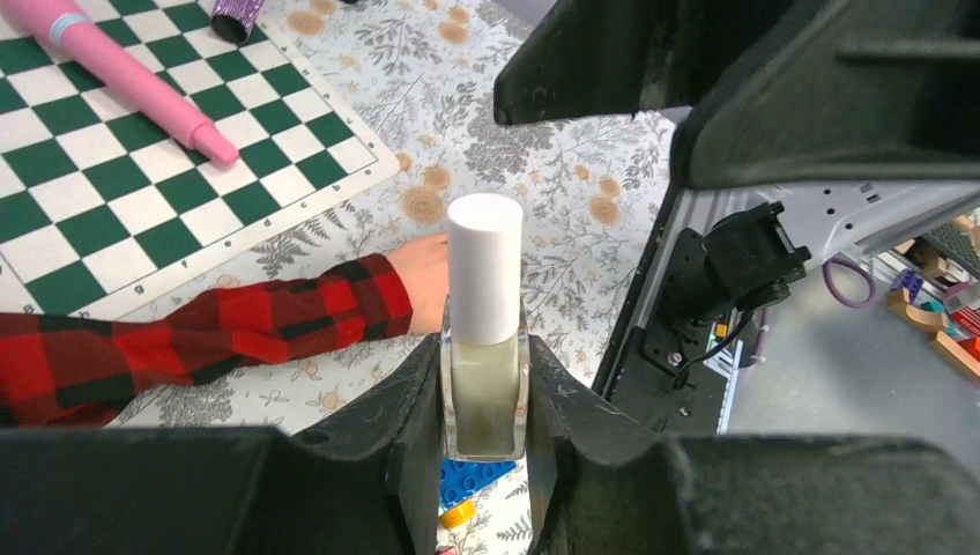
Looking at this image, is the white cap at (484, 214) narrow enough for a gripper whose fingers open to 3 centimeters?
=> yes
In the wrist camera image, which vertical direction is the small bottle from the white cap at (484, 214)? Reply with down or up.
=> down
